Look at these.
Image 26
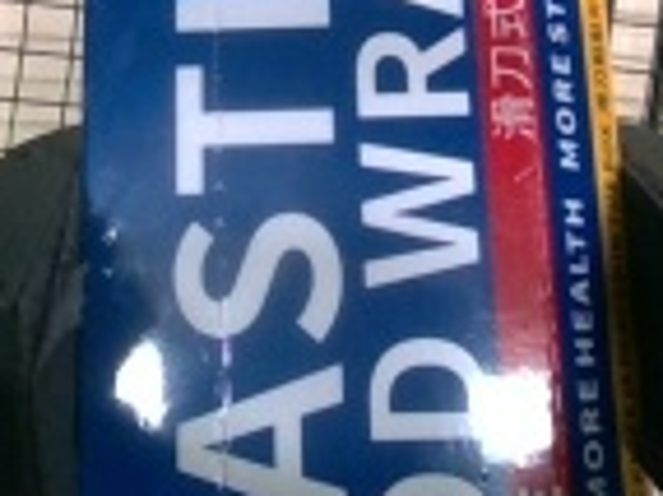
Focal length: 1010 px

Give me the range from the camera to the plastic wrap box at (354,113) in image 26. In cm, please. ~8.7 cm
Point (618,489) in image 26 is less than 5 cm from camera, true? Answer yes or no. no
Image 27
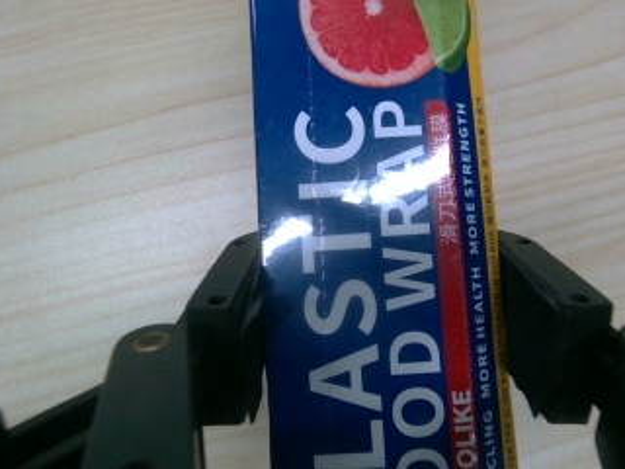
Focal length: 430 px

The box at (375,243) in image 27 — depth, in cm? ~8.6 cm
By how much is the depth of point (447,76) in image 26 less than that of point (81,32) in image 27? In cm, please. 5.1 cm
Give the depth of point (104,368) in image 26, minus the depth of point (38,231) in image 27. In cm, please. -4.6 cm
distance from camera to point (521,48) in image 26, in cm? ~8.7 cm
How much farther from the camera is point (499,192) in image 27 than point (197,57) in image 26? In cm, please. 5.6 cm
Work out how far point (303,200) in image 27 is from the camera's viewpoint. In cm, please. ~8.8 cm
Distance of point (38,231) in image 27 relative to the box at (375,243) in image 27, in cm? ~10.7 cm
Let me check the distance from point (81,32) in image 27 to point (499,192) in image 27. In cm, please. ~14.6 cm
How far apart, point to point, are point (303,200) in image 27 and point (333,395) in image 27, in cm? ~4.0 cm
